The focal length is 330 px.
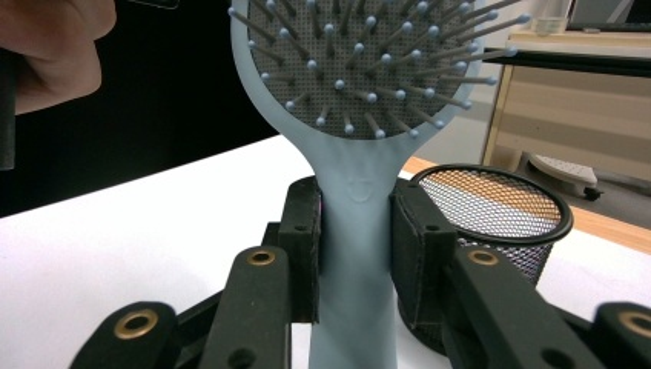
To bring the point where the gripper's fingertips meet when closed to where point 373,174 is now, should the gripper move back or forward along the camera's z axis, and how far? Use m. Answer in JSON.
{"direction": "back", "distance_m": 0.029}

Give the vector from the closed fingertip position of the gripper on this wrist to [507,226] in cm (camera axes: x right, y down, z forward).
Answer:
(10.9, 2.1, 10.2)

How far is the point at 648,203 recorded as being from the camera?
60.69 inches

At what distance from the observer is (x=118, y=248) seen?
0.307 meters

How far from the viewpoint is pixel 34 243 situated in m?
0.311

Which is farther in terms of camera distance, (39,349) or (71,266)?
(71,266)

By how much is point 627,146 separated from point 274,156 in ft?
4.020

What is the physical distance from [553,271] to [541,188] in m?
0.121

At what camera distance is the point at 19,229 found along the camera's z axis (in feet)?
1.084

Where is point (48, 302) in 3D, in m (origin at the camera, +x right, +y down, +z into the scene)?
(-0.209, 0.089, 0.250)

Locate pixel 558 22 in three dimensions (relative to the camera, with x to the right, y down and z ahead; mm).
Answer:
(772, -535, 1095)

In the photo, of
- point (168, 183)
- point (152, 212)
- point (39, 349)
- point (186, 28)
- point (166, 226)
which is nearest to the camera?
point (39, 349)

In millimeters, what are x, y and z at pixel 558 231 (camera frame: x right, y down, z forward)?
(118, 24, 167)

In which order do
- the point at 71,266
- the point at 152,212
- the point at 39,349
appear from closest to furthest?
the point at 39,349 < the point at 71,266 < the point at 152,212

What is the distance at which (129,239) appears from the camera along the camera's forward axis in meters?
0.320

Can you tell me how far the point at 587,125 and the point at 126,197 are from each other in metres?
1.381

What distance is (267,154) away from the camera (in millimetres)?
508

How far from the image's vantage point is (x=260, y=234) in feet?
1.078

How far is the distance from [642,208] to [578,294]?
1761 millimetres

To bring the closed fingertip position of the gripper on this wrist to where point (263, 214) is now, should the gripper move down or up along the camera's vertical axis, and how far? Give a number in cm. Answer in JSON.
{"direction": "down", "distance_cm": 2.6}

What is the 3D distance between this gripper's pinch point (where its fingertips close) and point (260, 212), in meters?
0.265

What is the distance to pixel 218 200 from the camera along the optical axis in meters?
0.385

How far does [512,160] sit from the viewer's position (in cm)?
171.3

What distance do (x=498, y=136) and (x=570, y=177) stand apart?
1.911 feet

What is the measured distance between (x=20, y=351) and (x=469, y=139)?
1472 millimetres

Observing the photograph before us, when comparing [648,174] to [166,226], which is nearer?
[166,226]

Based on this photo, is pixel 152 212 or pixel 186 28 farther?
pixel 186 28
